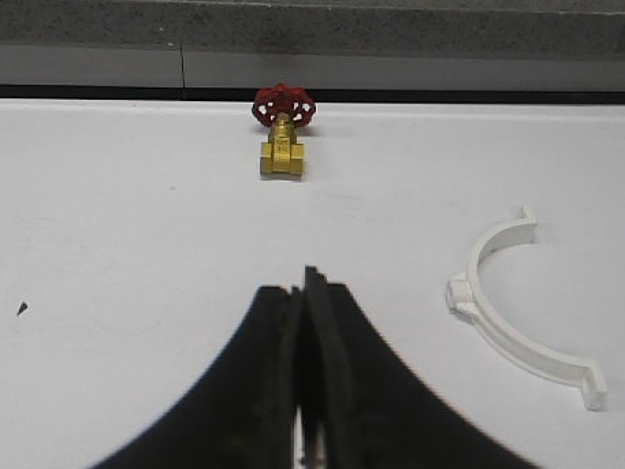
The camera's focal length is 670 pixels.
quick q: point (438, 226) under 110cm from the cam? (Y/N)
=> Y
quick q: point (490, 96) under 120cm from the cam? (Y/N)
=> Y
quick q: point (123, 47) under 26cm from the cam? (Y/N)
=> N
